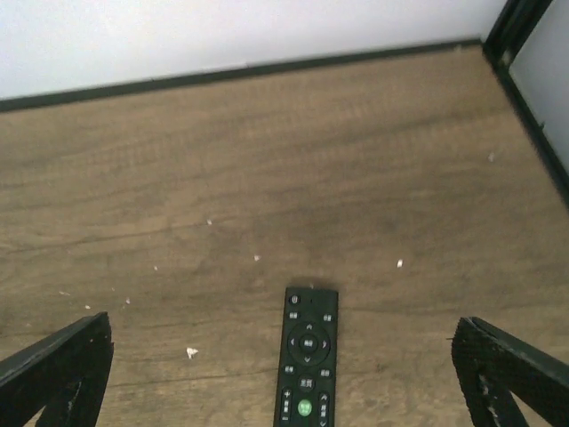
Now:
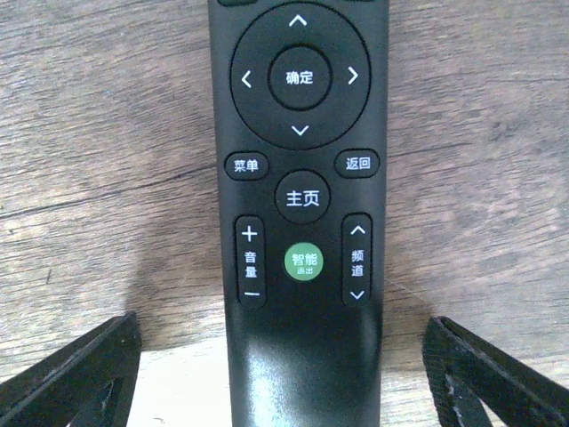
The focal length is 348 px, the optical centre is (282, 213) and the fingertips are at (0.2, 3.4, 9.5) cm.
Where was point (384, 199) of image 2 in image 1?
[334, 388]
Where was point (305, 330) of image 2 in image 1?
out of view
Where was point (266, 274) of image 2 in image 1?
[291, 411]
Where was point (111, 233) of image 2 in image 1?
[232, 391]
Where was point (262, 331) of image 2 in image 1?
out of view
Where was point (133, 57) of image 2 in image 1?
[255, 327]
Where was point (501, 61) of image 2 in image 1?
[377, 343]
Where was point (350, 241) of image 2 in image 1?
[321, 402]
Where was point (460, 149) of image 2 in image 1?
[365, 373]
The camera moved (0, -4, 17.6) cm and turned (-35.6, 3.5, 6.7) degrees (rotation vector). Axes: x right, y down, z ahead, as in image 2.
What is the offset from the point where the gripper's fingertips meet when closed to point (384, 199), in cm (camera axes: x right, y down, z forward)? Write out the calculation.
In image 1: (334, 388)
Lens distortion: small
With the camera's turn undone = (334, 388) rotated by (35.6, -3.5, -6.7) degrees = (314, 153)
Parallax in x = 314 − 384 = -70 px
Pixels from centre = 314 − 282 = 32 px
Depth = (focal length × move right − pixels from centre × move ahead) / parallax = (348 × 0 − 32 × 17.6) / (-70) = (0 − 563.2) / (-70) = -563.2 / (-70) = 8.0 cm
Right of the camera = (x − centre x) × depth / focal length = (384 − 282) × 8.0 / 348 = 2.3 cm
Down from the camera = (y − centre y) × depth / focal length = (199 − 213) × 8.0 / 348 = -0.3 cm
From the fingertips = (right, down, depth) − fingertips = (2.3, -0.3, 8.0) − (0.2, 3.4, 9.5) = (2.1, -3.7, -1.5) cm
Between the fingers? no
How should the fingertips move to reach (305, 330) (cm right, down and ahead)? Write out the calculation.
In image 1: out of view, so can't triangulate
Depth ≈ 8.0 cm
Right of the camera = (x − centre x) × depth / focal length = (305 − 282) × 8.0 / 348 = 0.5 cm
Down from the camera = (y − centre y) × depth / focal length = (330 − 213) × 8.0 / 348 = 2.7 cm
From the fingertips = (right, down, depth) − fingertips = (0.5, 2.7, 8.0) − (0.2, 3.4, 9.5) = (0.3, -0.7, -1.5) cm
Between the fingers? maybe
